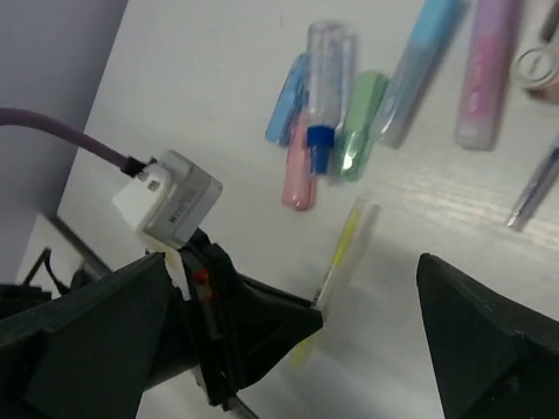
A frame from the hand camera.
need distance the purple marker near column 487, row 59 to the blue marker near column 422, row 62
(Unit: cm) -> 4.8
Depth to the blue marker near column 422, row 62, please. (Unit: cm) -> 32.7
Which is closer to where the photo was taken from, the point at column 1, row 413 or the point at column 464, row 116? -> point at column 1, row 413
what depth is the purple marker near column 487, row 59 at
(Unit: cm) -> 29.3
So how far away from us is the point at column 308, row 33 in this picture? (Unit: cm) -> 43.3
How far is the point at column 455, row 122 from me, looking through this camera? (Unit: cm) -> 31.3
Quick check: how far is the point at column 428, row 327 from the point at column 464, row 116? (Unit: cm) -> 20.4
